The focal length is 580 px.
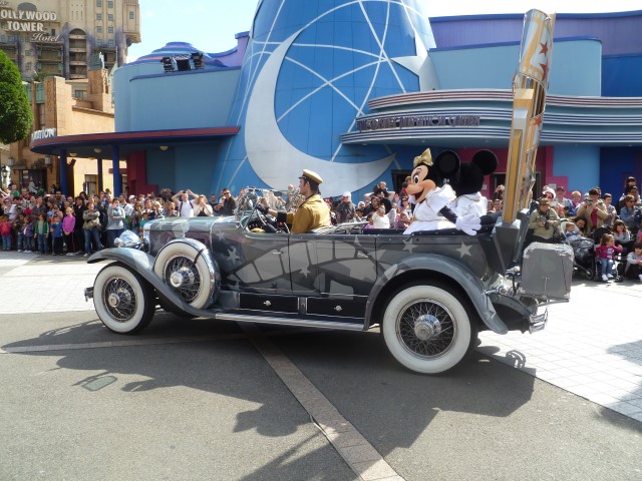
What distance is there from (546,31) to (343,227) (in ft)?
9.30

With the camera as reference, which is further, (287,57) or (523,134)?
(287,57)

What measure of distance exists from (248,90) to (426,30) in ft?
23.7

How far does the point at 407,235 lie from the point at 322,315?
116 cm

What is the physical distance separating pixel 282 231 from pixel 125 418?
122 inches

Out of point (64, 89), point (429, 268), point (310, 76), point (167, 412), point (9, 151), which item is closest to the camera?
point (167, 412)

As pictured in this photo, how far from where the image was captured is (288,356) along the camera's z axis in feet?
19.6

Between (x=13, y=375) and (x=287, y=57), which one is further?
(x=287, y=57)

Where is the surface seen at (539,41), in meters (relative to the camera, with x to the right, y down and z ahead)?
(1.99, -1.81, 5.31)

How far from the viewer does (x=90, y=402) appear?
460 cm

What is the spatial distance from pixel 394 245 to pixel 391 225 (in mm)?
7081

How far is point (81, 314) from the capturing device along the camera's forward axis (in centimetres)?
797

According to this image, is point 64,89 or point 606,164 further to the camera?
point 64,89

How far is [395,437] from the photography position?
4016mm

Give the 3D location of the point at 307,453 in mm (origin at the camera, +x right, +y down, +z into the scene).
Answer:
(-87, 1377, 3766)

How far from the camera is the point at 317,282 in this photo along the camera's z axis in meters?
5.93

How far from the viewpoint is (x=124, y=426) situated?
4156 mm

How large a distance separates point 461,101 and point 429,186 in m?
13.0

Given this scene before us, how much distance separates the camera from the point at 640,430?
4137mm

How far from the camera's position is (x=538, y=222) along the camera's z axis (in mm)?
10602

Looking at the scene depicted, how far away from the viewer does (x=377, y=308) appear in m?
5.60

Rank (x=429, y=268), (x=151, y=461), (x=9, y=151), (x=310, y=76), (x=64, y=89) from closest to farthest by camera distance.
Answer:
1. (x=151, y=461)
2. (x=429, y=268)
3. (x=310, y=76)
4. (x=64, y=89)
5. (x=9, y=151)

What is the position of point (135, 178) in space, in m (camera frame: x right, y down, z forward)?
(-8.70, -2.90, 27.41)
